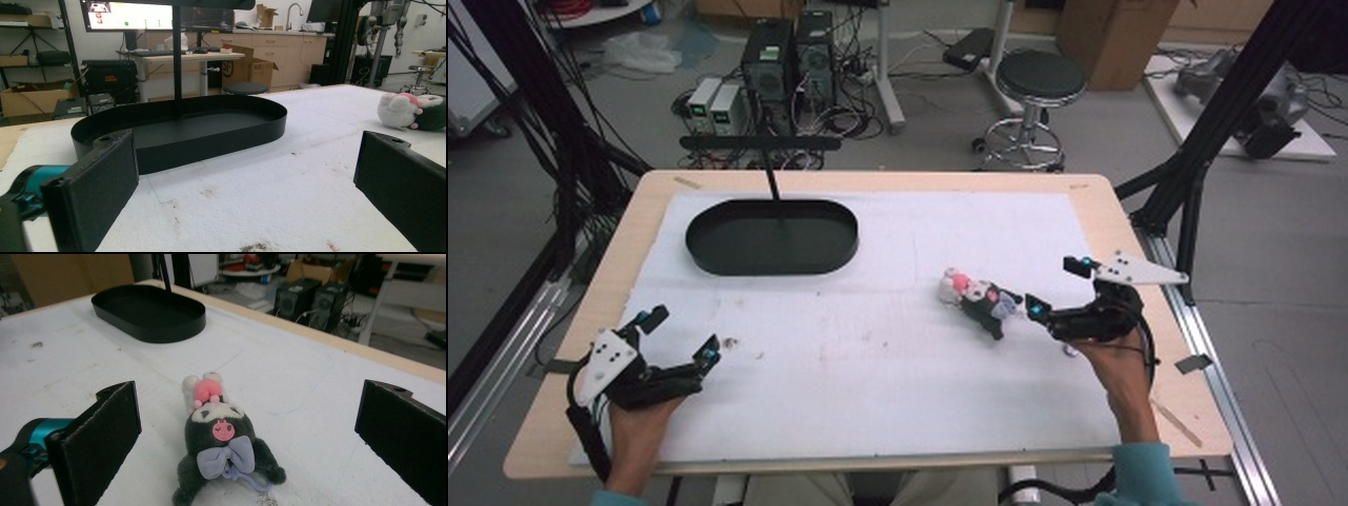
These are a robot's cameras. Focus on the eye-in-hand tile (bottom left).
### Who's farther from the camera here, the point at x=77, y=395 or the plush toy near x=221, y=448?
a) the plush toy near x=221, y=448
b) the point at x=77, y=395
b

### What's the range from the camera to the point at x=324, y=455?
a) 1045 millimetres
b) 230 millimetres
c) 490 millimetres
b

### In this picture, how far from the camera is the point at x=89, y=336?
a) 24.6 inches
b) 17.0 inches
b

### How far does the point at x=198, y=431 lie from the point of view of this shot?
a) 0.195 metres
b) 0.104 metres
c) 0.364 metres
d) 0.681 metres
a

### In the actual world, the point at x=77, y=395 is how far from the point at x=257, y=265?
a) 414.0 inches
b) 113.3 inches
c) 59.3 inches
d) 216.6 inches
b

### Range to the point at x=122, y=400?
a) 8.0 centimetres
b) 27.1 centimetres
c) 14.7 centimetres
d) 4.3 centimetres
a

